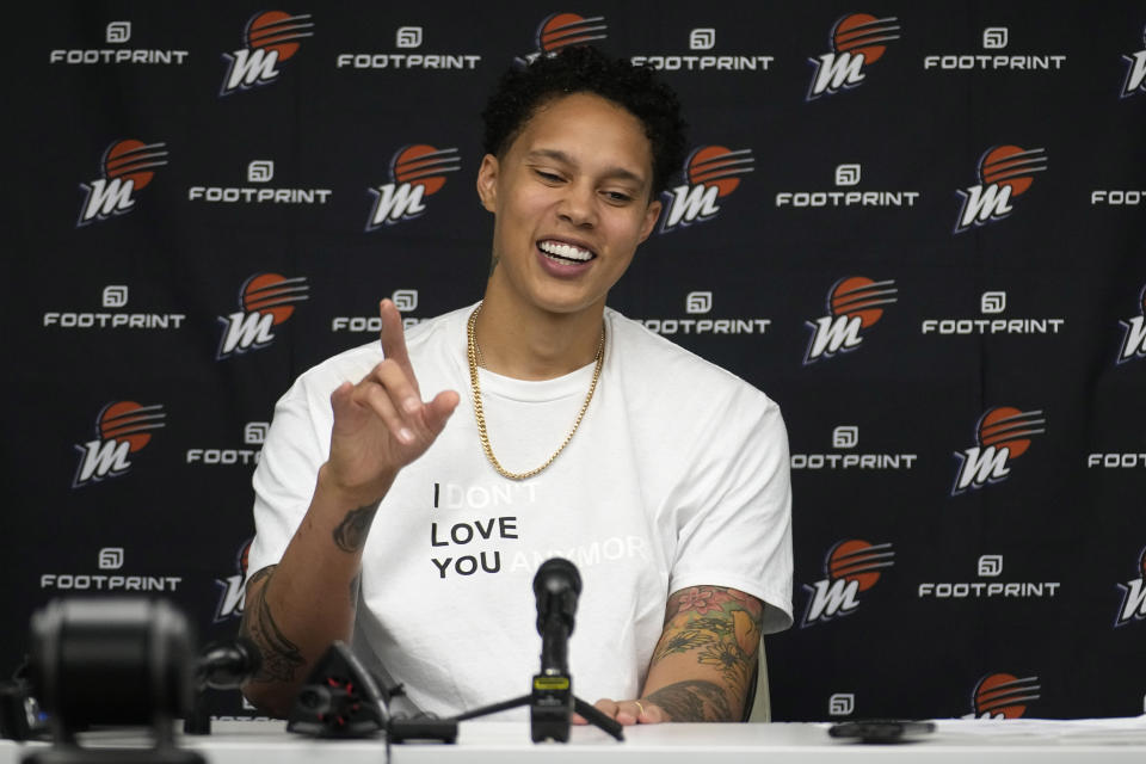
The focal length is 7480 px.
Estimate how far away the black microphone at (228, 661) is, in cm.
695.5
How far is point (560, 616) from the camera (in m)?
6.913
